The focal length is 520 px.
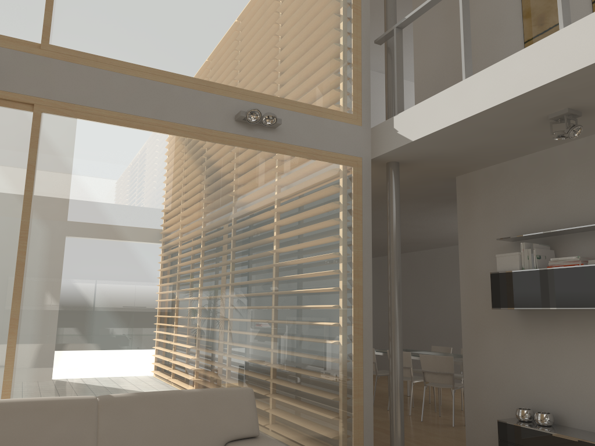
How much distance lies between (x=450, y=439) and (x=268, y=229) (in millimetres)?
3201

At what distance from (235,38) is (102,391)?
9.48ft

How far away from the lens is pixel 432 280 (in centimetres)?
1089

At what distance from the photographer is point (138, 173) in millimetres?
3736

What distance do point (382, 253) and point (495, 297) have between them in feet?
24.8

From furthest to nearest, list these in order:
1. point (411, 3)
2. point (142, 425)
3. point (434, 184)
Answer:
point (411, 3)
point (434, 184)
point (142, 425)

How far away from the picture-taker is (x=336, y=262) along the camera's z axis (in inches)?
174

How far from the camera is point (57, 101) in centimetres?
355

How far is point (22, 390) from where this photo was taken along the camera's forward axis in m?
3.20

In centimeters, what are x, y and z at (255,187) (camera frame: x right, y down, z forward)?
(-34, -28, 416)

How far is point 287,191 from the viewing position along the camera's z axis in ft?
14.1

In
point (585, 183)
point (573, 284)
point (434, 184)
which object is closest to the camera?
point (573, 284)

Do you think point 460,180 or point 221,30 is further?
point 460,180

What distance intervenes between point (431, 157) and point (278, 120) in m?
1.47

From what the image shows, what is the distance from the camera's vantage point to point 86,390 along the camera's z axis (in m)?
3.37

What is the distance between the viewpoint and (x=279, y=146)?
4317 mm

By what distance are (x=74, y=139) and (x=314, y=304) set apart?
7.25 feet

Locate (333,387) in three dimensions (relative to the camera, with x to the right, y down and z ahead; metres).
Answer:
(0.29, 1.35, 4.22)

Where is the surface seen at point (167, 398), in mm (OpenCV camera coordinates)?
(-714, 959, 2821)

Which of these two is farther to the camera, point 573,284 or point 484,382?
point 484,382

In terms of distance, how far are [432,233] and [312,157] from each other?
5069 millimetres

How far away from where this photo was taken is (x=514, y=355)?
14.7 feet

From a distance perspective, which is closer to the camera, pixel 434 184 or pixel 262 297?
pixel 262 297
